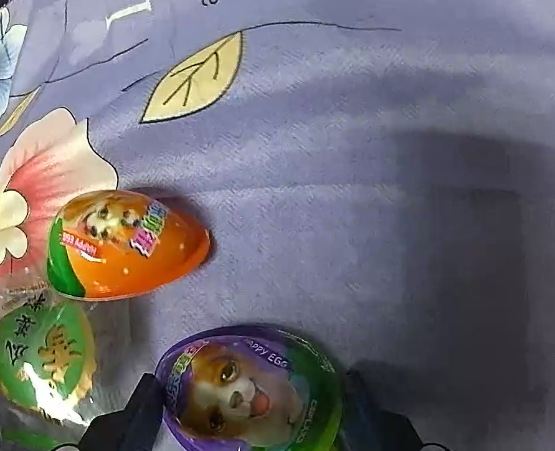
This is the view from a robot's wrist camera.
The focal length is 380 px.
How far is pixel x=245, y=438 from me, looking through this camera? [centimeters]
9.6 centimeters.
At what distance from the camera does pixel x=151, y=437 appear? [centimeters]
9.2 centimeters.
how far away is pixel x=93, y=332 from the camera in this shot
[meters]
0.125 meters.
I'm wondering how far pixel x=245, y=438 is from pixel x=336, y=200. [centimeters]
8.9 centimeters.
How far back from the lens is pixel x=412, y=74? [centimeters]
13.8 centimeters.
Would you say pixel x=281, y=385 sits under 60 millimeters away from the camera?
No.
